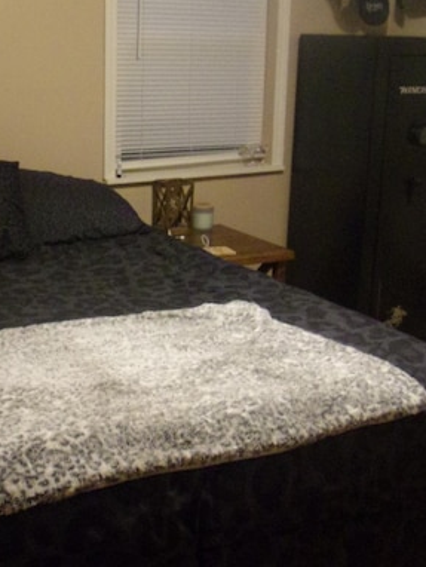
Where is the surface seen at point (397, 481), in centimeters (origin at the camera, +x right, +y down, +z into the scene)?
(38, 41, 189)

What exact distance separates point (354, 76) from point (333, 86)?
0.36ft

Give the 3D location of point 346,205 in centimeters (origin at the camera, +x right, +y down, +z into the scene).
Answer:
(58, -34, 386)

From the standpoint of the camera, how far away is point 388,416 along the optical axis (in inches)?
72.2

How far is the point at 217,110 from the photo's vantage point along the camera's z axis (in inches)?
152

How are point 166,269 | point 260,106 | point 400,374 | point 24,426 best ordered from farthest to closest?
point 260,106 → point 166,269 → point 400,374 → point 24,426

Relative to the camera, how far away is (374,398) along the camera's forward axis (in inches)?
72.0

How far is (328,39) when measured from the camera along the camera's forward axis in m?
3.74

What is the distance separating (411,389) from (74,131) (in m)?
2.03

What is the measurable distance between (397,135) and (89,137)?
1.28 m

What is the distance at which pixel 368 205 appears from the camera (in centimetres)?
378

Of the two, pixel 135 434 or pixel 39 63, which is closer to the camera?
pixel 135 434

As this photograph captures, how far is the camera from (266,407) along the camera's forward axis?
5.69 ft

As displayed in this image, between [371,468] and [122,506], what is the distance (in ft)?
1.84

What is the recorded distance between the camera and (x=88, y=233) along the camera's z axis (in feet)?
10.2

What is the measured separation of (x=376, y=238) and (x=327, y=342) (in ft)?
5.85

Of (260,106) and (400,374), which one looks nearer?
(400,374)

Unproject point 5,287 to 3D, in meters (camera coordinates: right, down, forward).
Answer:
(-0.61, 0.01, 2.54)

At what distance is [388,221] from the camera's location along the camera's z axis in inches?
149

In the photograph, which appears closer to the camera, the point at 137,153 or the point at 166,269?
the point at 166,269

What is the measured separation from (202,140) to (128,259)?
112cm

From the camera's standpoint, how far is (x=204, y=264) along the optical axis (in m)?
2.84

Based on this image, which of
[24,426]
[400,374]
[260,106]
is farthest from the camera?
[260,106]
